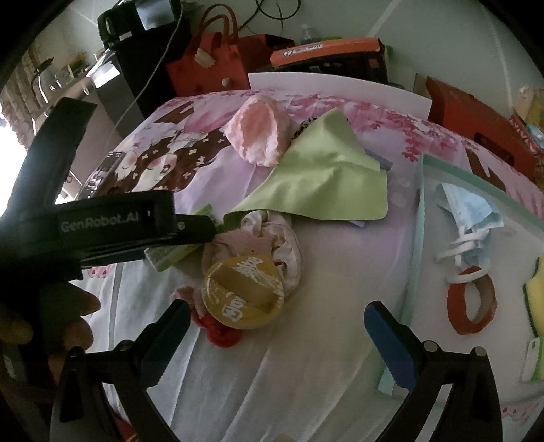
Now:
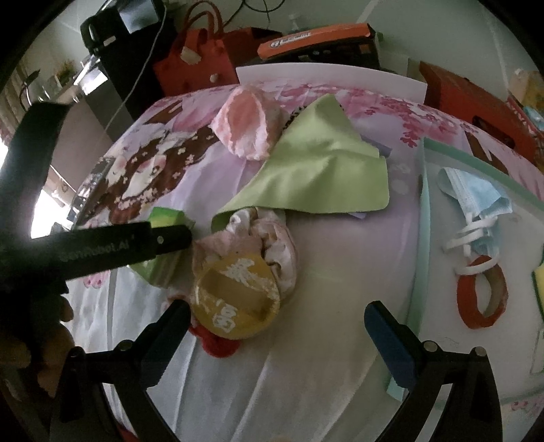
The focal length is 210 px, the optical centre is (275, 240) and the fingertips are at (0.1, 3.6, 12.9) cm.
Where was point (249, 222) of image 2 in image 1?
[261, 223]
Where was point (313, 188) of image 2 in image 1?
[317, 196]
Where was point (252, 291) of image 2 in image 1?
[259, 287]
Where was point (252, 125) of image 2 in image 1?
[264, 133]
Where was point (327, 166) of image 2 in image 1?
[332, 177]
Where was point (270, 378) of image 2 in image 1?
[269, 370]
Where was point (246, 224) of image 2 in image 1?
[259, 225]
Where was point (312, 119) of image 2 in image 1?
[320, 131]
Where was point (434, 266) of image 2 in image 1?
[426, 274]
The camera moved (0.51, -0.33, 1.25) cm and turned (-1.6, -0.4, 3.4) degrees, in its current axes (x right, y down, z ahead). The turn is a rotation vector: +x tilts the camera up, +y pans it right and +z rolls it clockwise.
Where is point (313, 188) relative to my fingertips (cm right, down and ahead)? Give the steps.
Match in image 1: (317, 196)
Lens distortion: small
Corrected for the turn = (317, 196) rotated by (1.6, 0.4, -3.4) degrees = (316, 187)
Parallax in x = 316 - 313 = 3 px, too small to triangulate
Depth by eye ≈ 15.4 cm
Right of the camera = (x - centre x) · depth / focal length = (313 - 275) · 15.4 / 210 = 2.8 cm
Down from the camera = (y - centre y) · depth / focal length = (188 - 240) · 15.4 / 210 = -3.8 cm
From the fingertips = (right, down, depth) - fingertips = (2.8, -3.8, 15.4) - (0.1, 3.6, 12.9) = (2.7, -7.4, 2.5) cm
Between the fingers? no
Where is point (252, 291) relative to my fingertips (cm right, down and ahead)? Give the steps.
Match in image 1: (259, 287)
Lens distortion: small
Corrected for the turn = (259, 287) rotated by (1.6, 0.4, -3.4) degrees = (263, 282)
Parallax in x = 263 - 252 = 11 px
Pixels from centre = 263 - 275 = -12 px
Depth = (focal length · move right - pixels from centre · move ahead) / parallax = (210 · 0.51 - (-12) · 1.25) / 11 = (107.1 - (-15)) / 11 = 122.1 / 11 = 11.1 cm
Right of the camera = (x - centre x) · depth / focal length = (252 - 275) · 11.1 / 210 = -1.2 cm
Down from the camera = (y - centre y) · depth / focal length = (291 - 240) · 11.1 / 210 = 2.7 cm
From the fingertips = (right, down, depth) - fingertips = (-1.2, 2.7, 11.1) - (0.1, 3.6, 12.9) = (-1.3, -0.9, -1.8) cm
Between the fingers? maybe
